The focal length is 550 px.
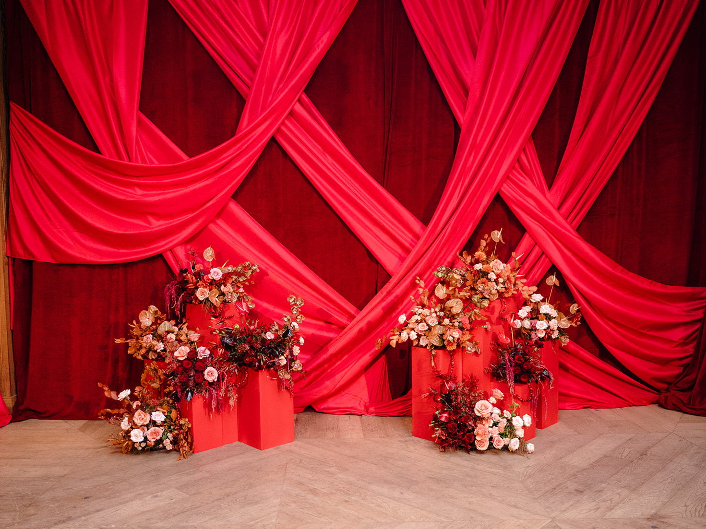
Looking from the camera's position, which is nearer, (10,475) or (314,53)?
(10,475)

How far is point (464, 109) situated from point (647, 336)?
6.79 ft

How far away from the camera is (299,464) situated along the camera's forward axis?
2.90 meters

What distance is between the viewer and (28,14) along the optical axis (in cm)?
355

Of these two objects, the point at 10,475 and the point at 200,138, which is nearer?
the point at 10,475

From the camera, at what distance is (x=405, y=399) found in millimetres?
3747

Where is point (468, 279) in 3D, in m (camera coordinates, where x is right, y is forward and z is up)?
(0.70, 3.32, -0.09)

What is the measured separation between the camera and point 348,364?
147 inches

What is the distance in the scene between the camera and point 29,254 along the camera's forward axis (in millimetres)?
3637

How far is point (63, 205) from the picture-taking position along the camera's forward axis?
3614mm

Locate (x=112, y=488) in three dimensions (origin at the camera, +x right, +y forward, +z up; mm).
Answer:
(-1157, 2607, -1081)

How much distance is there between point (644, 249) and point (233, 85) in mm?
3145

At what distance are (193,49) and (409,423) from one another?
291 cm

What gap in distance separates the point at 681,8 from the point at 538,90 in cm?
113

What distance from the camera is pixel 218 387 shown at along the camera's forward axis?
3089 mm

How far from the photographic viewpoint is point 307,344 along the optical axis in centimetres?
378

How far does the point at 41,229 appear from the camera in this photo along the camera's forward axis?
360 cm

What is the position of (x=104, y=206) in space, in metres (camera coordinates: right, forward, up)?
(-1.67, 3.63, 0.39)

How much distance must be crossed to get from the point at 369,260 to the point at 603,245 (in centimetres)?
168

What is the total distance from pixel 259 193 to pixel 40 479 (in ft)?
6.95

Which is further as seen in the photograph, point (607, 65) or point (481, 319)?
point (607, 65)
